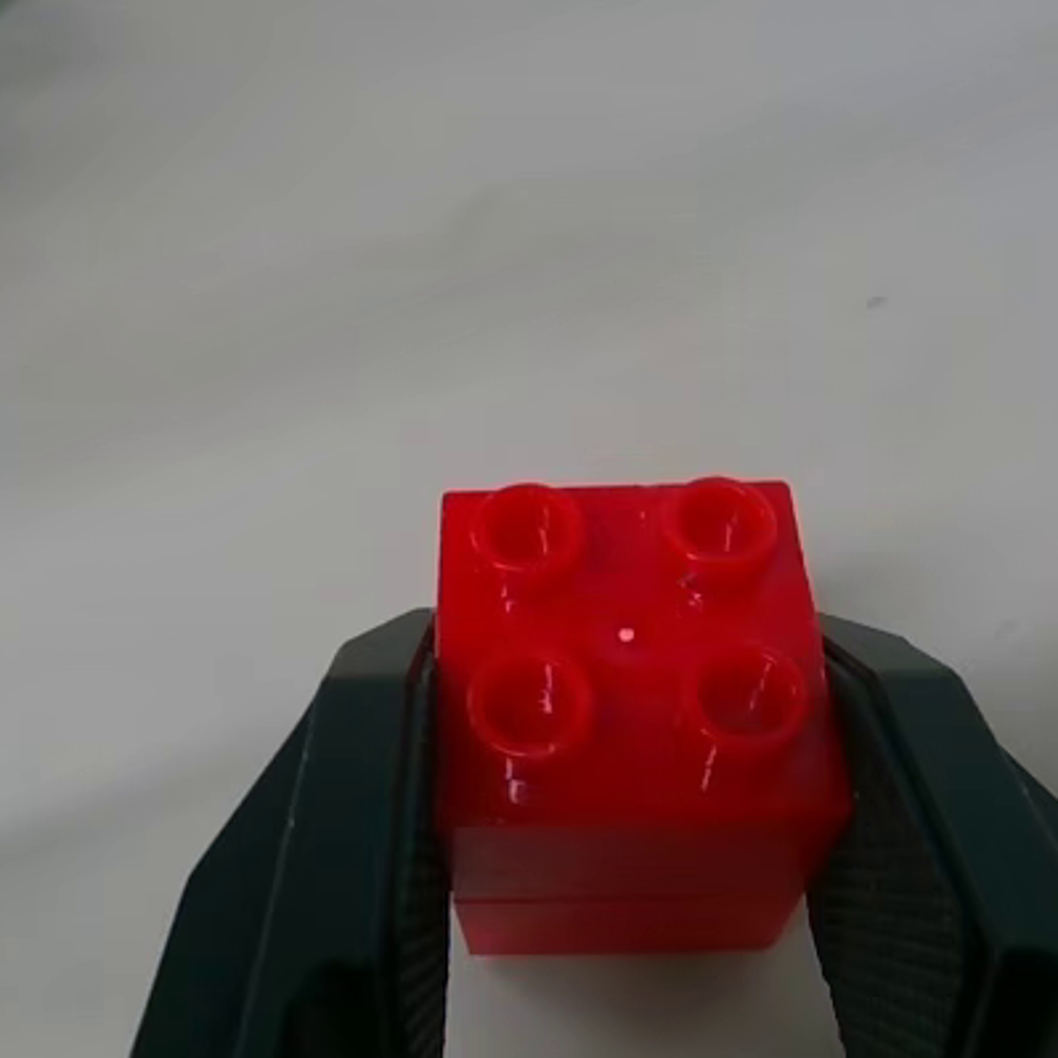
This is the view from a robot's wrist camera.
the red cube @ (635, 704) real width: 1 inch
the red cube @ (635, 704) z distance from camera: 3 inches
